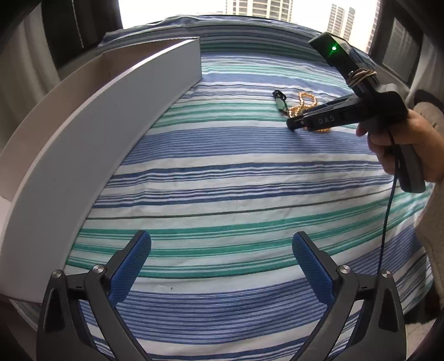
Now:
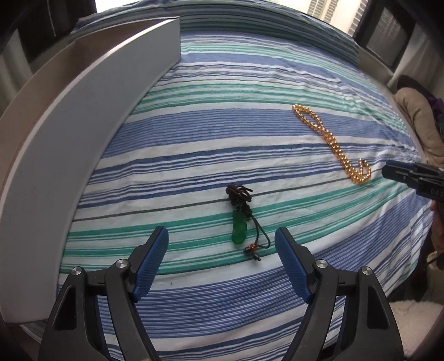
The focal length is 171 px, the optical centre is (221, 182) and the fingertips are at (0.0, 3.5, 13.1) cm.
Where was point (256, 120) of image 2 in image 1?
[270, 138]
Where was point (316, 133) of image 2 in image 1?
[330, 151]
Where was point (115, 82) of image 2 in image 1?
[136, 96]
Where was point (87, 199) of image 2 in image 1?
[103, 201]
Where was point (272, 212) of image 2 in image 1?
[280, 227]
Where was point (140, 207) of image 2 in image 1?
[151, 213]
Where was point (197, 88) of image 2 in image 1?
[215, 107]
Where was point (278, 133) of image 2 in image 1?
[292, 151]
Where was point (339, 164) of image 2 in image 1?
[352, 182]
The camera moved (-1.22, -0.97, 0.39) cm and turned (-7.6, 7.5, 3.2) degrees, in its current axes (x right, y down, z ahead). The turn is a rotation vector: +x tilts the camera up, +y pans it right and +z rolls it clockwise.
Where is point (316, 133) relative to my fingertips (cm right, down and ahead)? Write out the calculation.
Match in image 1: (330, 151)
Lens distortion: too large to triangulate
Estimated depth ≈ 21.9 cm
Right of the camera ≈ 14.3 cm
Down from the camera ≈ -7.3 cm
Offset = (right, down, depth) − fingertips = (14.3, -7.3, 21.9) − (0.0, 3.5, 13.1) = (14.3, -10.8, 8.8) cm
Between the fingers? no
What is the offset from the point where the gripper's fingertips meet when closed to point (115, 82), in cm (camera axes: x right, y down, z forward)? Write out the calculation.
Match in image 1: (136, 96)
Lens distortion: too large to triangulate
Estimated depth ≈ 14.4 cm
Right of the camera ≈ -12.3 cm
Down from the camera ≈ -11.7 cm
Offset = (right, down, depth) − fingertips = (-12.3, -11.7, 14.4) − (0.0, 3.5, 13.1) = (-12.3, -15.2, 1.3) cm
Between the fingers? no
